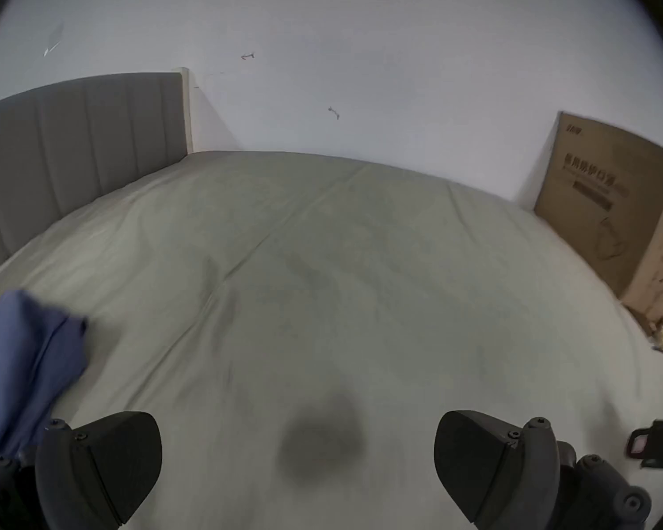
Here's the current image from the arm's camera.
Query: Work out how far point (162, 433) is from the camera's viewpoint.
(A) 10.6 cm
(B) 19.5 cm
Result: A
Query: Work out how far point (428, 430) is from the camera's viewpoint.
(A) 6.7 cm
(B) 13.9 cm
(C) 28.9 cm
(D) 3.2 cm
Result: B
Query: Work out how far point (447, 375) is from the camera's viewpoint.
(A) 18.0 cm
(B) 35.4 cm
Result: A
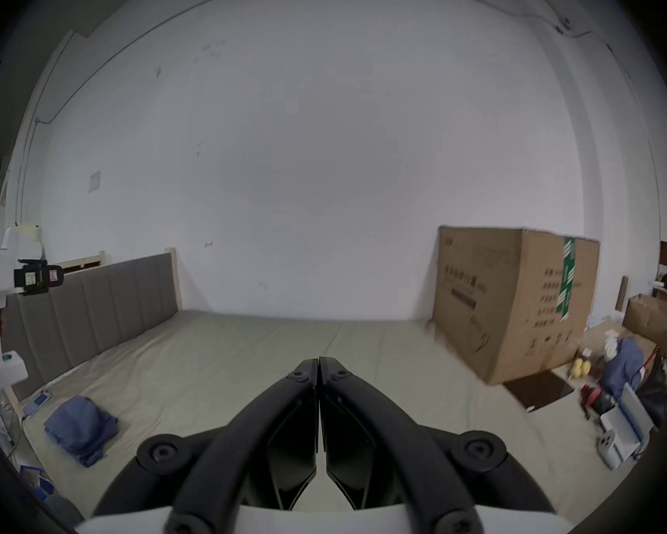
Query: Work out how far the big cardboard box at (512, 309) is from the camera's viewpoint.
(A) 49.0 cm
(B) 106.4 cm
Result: A
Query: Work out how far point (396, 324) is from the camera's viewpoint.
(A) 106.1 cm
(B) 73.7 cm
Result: A
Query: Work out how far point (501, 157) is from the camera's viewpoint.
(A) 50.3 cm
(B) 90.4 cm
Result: B
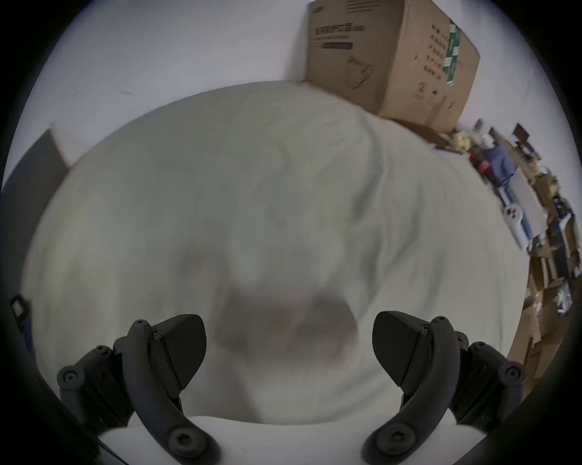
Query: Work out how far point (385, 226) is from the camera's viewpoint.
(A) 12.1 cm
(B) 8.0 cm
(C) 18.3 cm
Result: C
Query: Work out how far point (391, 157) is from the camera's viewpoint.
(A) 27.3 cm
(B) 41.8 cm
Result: A
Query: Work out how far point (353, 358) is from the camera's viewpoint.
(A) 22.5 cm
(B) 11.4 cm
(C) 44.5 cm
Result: B
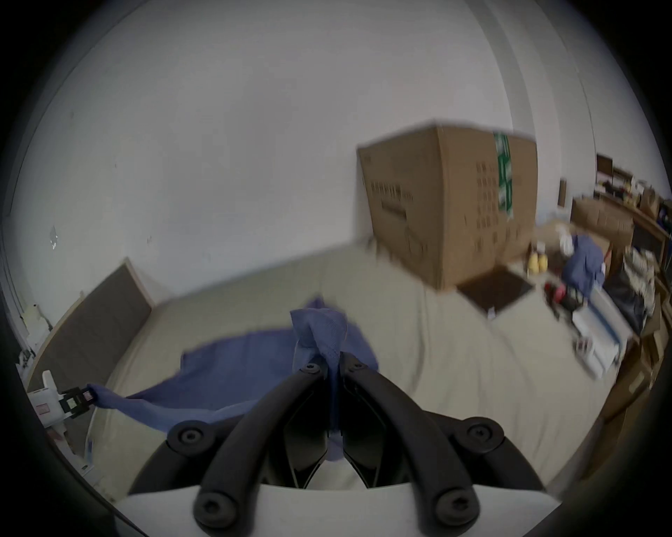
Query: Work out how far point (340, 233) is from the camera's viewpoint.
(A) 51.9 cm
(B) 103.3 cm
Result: B
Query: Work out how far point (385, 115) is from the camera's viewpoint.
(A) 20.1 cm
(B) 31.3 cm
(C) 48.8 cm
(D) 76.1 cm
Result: D
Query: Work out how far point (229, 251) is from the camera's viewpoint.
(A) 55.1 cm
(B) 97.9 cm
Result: B
